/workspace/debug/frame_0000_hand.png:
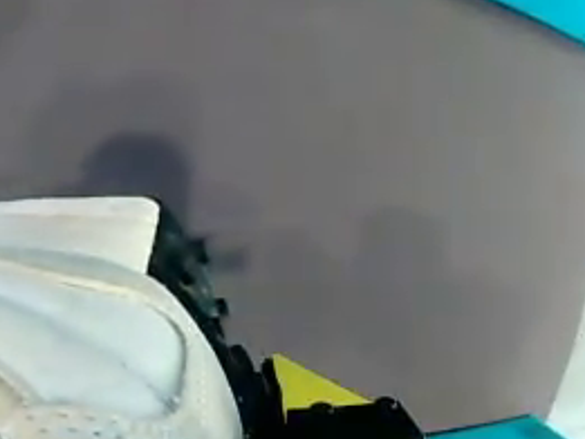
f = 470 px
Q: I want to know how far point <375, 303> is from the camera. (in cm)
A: Estimated at 37.0 cm.
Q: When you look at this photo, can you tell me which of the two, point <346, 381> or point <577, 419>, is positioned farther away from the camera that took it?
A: That's point <577, 419>.
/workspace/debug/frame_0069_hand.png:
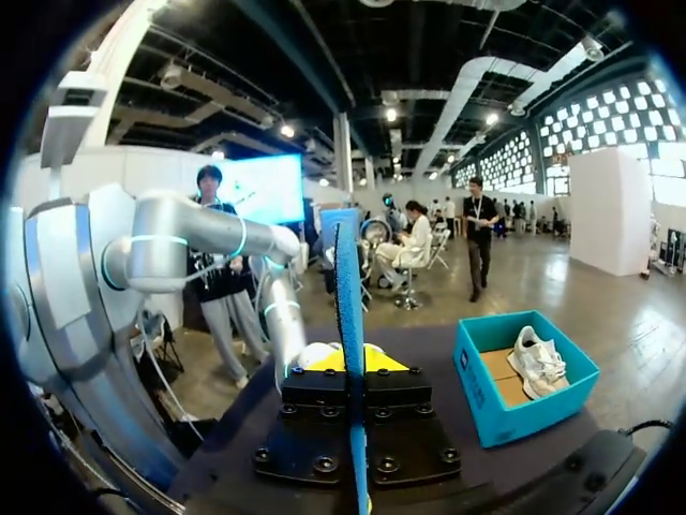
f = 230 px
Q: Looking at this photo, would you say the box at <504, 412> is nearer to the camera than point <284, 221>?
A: Yes
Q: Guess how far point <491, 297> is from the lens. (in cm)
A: Maybe 273.7 cm.
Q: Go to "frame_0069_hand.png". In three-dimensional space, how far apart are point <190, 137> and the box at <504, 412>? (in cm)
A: About 598.8 cm, straight-line.
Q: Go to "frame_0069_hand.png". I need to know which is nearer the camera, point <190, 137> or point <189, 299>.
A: Point <189, 299>, I think.
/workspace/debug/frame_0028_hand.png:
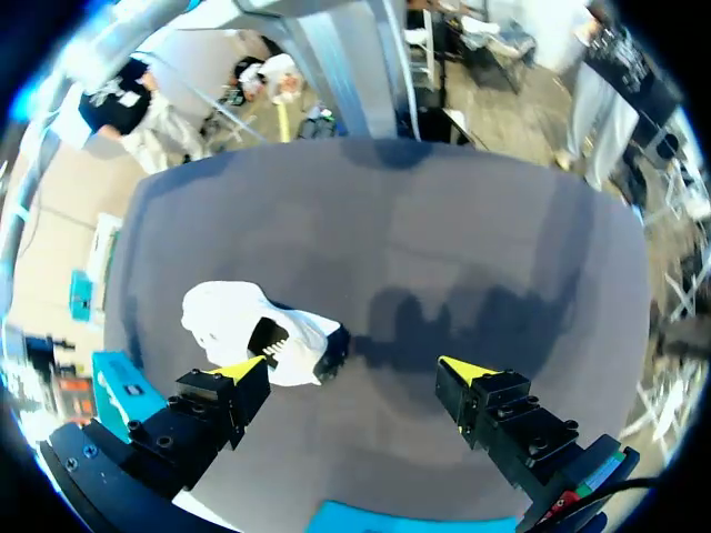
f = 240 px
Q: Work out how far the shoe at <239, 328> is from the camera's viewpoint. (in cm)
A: Looks like 24.7 cm.
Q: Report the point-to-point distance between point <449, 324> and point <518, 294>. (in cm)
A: Somewhere around 11.2 cm.
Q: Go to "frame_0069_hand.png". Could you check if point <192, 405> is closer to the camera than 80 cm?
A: No
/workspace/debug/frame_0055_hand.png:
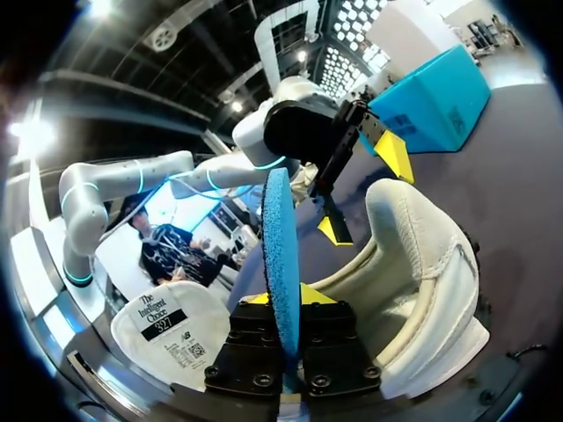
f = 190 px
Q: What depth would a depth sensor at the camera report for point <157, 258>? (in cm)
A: 121.8 cm.
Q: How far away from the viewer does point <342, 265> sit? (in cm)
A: Maybe 26.0 cm.
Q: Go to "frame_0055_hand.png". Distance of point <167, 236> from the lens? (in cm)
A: 136.7 cm, roughly.
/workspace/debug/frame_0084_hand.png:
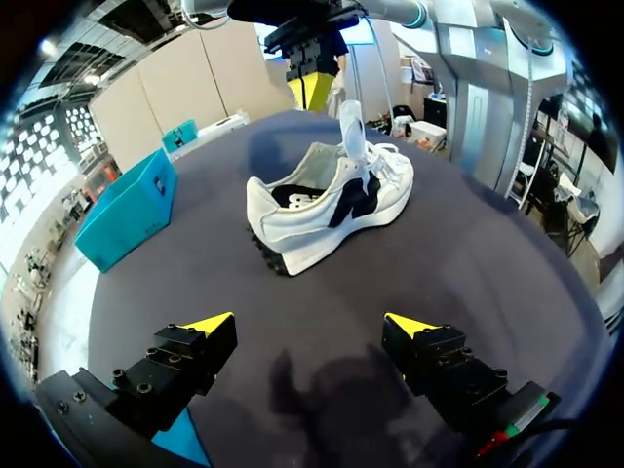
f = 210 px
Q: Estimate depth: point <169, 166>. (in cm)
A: Close to 57.0 cm.
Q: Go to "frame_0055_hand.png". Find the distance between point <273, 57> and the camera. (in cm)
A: I'd say 402.1 cm.
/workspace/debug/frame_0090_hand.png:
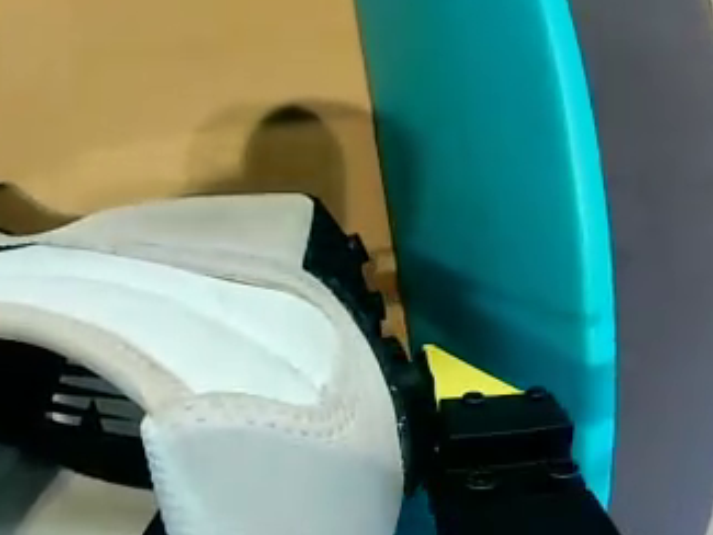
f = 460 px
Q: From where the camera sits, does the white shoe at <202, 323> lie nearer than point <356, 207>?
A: Yes
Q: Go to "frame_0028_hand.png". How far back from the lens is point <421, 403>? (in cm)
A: I'd say 27.2 cm.
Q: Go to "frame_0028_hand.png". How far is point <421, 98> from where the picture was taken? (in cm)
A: 89.6 cm from the camera.
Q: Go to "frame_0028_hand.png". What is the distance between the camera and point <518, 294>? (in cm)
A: Depth: 27.0 cm.
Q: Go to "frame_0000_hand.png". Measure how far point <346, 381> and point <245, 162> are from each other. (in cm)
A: Estimated: 19.8 cm.
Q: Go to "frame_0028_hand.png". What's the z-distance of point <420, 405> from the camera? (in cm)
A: I'd estimate 27.2 cm.
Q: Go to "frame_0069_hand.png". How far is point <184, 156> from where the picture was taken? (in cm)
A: 228.8 cm from the camera.
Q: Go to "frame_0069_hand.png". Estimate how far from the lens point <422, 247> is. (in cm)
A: It's roughly 255.8 cm from the lens.
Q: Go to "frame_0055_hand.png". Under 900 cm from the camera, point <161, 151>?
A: Yes
